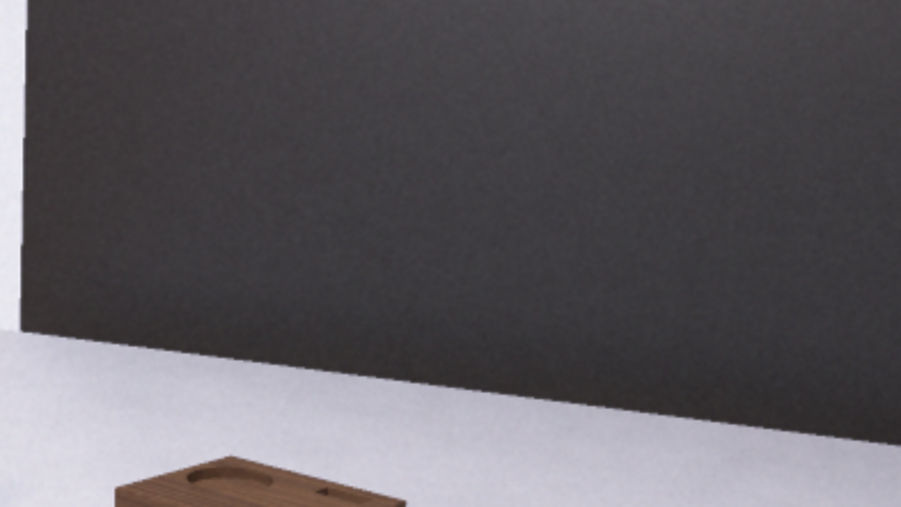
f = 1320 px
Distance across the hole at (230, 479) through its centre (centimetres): 3.4 cm
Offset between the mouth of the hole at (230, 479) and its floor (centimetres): 0.5 cm
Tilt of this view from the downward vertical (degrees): 84 degrees
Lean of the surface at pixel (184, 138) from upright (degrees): 0 degrees
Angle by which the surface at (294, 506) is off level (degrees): 0 degrees
